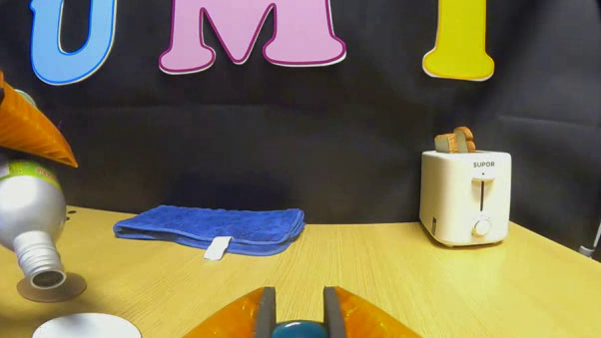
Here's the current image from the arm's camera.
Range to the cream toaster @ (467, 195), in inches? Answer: around 18.2 in
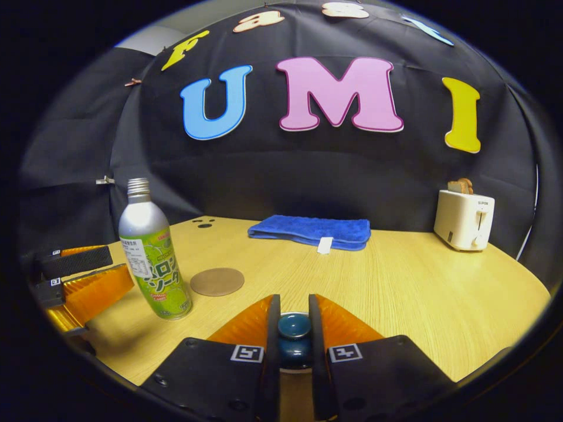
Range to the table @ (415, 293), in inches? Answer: around 9.0 in
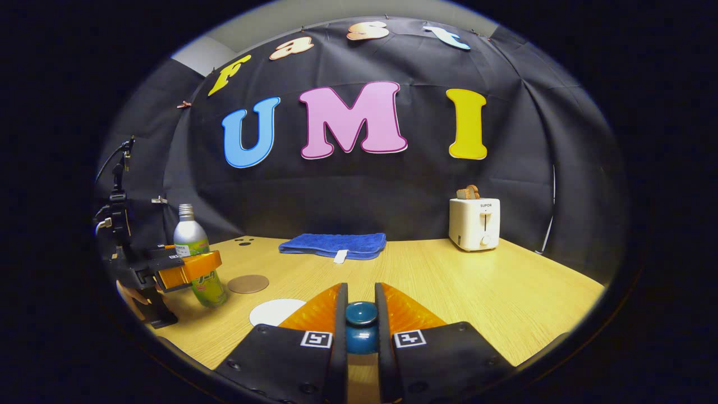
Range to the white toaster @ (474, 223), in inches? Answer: around 17.7 in
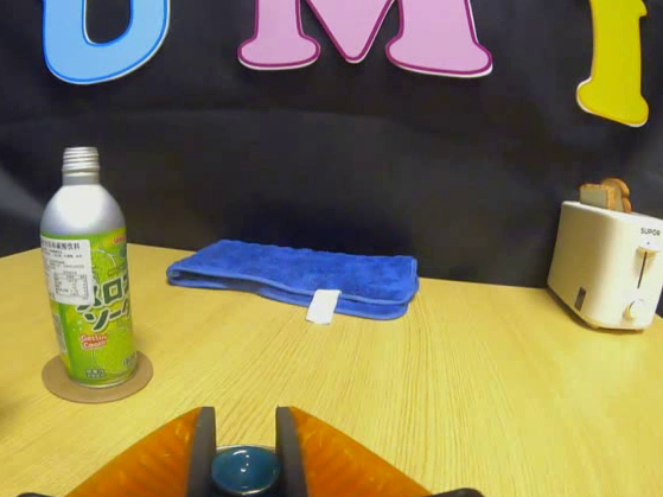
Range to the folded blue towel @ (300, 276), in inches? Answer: around 22.9 in
